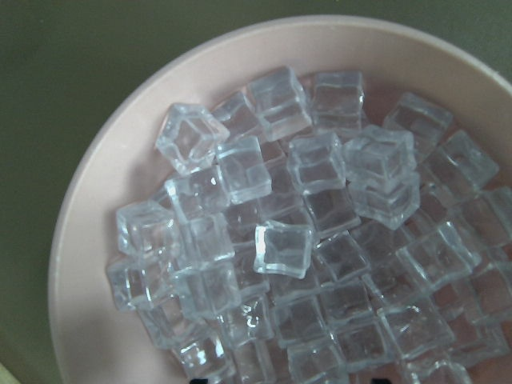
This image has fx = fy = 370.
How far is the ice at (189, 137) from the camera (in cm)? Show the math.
True span ≈ 2.7 cm
Edges: (167, 115), (212, 160)
Span in pixels = √((212 − 167)² + (160 − 115)²) = 64 px
Depth = focal length × true span / span in pixels = 370 × 2.7 / 64 = 15.6 cm
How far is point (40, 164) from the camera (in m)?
0.241
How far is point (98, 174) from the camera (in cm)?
14.5
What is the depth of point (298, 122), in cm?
16.6
